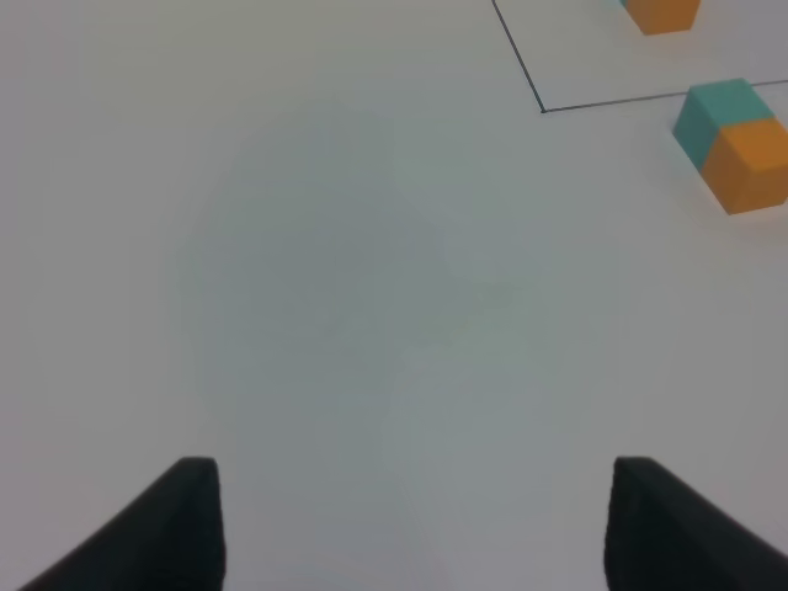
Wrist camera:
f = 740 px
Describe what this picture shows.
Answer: A gripper's two dark fingertips are over a plain grey surface, with teal and orange blocks and a thin dark line towards the upper right.
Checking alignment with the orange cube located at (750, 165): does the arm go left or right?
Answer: Right
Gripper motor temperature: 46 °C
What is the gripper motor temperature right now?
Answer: 46 °C
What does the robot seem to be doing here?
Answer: Probably handling coloured blocks
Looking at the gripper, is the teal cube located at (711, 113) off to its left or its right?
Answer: Right
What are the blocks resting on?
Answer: The blocks are on a plain grey surface.
